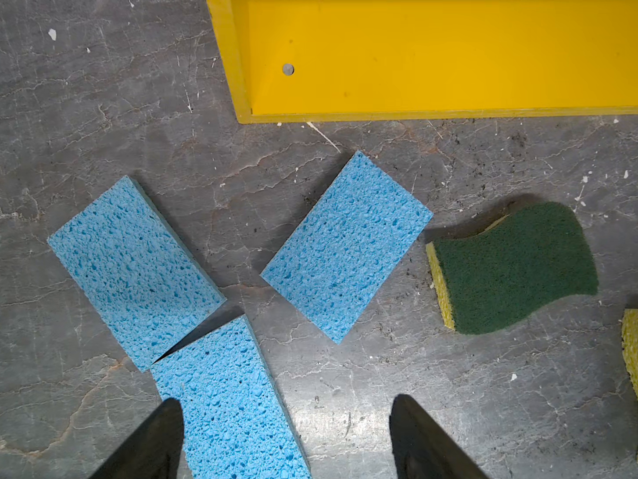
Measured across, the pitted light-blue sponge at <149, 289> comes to 7.7 cm.
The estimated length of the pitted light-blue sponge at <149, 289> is 11.8 cm.
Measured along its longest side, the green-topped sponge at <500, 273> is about 11.4 cm.
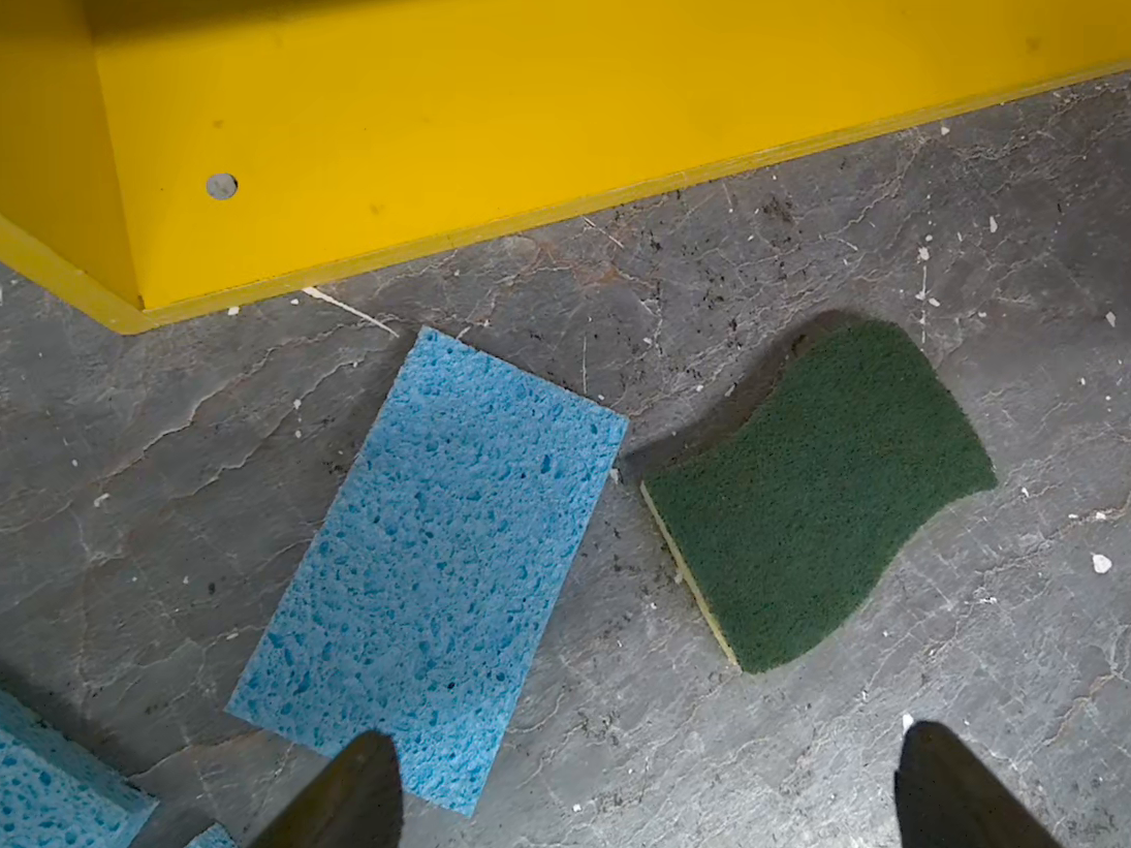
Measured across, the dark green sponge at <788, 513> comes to 6.4 cm.
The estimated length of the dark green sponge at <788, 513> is 11.1 cm.
